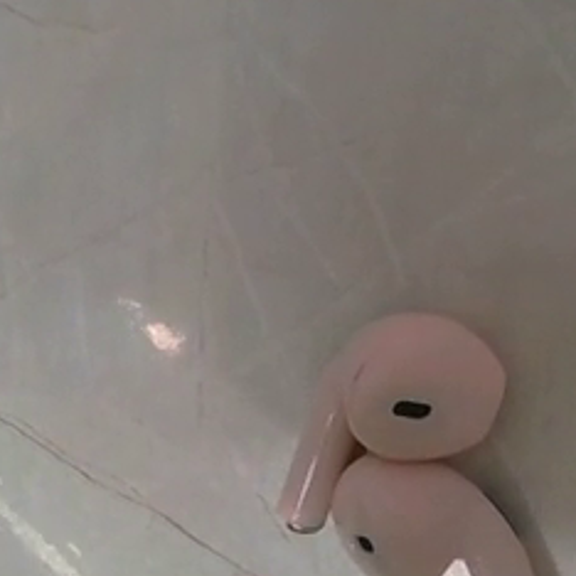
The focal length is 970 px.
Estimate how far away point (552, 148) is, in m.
0.094
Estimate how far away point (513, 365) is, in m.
0.101
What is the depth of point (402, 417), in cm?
10.0
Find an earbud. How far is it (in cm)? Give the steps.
Pixel: (414, 390)
Edges: (343, 350), (401, 458)
Apparent size = √((401 - 343)² + (458 - 350)²) = 123 px
Real size ≈ 1.3 cm
Distance = focal length · real size / apparent size = 970 · 1.3 / 123 = 10.3 cm
